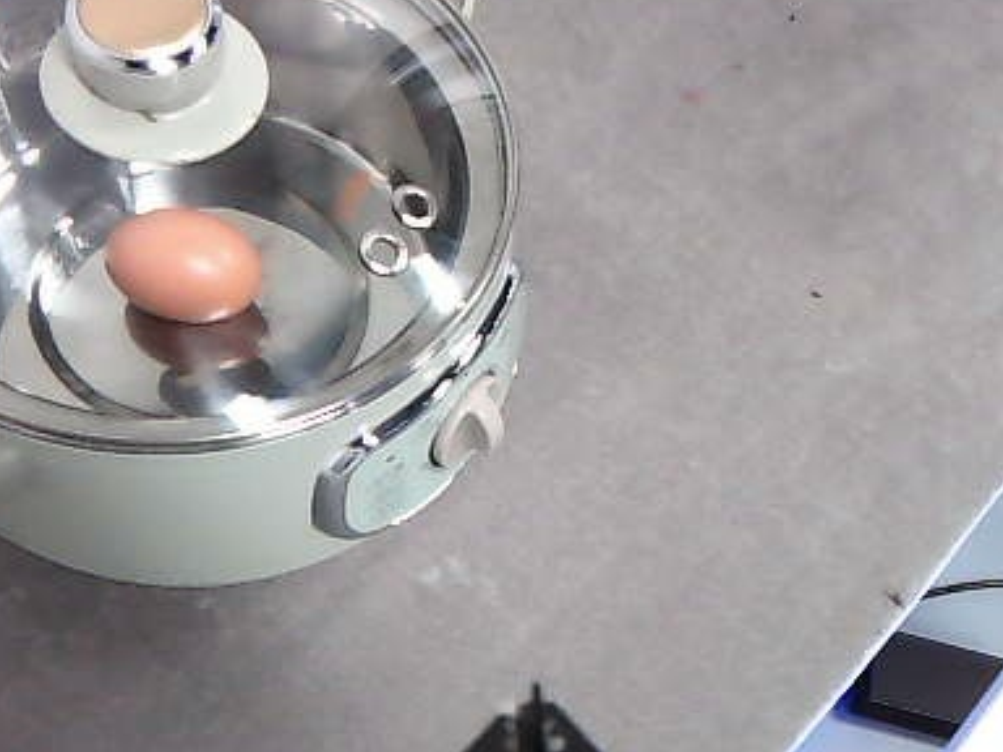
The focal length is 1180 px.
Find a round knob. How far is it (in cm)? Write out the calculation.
Pixel: (142, 27)
Opposite edges: (66, 37), (220, 37)
Apparent span = 220 - 66 = 154 px
True span ≈ 4.4 cm
Depth = focal length * true span / apparent span = 1180 * 4.4 / 154 = 33.7 cm
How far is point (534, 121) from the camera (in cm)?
61.8
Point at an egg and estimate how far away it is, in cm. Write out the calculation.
Pixel: (178, 262)
Opposite edges: (105, 265), (259, 265)
Apparent span = 259 - 105 = 154 px
True span ≈ 5.6 cm
Depth = focal length * true span / apparent span = 1180 * 5.6 / 154 = 42.9 cm
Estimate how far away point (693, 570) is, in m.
0.525
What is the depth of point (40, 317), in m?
0.462
